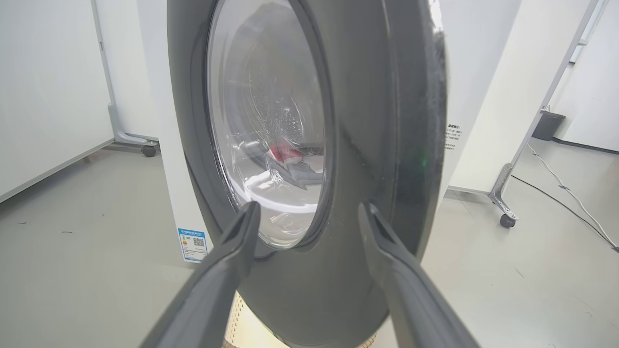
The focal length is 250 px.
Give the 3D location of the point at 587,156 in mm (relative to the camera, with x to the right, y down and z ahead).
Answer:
(2682, -173, 2220)

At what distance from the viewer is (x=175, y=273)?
620 mm

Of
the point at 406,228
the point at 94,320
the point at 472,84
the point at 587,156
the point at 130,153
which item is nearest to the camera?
the point at 406,228

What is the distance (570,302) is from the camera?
65.5cm

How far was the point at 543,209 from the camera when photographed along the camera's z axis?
1160 millimetres

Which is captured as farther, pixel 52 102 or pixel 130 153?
pixel 130 153

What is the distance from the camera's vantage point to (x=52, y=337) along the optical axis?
1.453 feet

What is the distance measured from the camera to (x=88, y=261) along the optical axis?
61.3cm

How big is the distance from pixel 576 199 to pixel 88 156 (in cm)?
252.9

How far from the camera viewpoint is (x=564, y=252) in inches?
34.16

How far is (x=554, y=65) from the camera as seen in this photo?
83.9 cm

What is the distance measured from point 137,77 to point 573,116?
3.750m

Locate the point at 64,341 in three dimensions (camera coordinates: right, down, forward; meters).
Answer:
(-0.474, 0.324, 0.441)

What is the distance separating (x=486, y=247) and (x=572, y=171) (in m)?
1.643

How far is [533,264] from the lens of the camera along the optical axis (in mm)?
792

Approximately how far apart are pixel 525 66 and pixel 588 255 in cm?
75.9

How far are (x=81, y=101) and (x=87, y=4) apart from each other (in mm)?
362

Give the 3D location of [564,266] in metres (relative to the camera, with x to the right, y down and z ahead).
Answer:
(0.893, 0.325, 0.796)

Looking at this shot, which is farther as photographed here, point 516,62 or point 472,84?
point 516,62

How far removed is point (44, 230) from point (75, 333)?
411 millimetres

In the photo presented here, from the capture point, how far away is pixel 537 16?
0.778 m

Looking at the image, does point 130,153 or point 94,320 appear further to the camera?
point 130,153

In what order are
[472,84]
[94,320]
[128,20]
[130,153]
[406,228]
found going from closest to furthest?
[406,228] < [472,84] < [94,320] < [128,20] < [130,153]
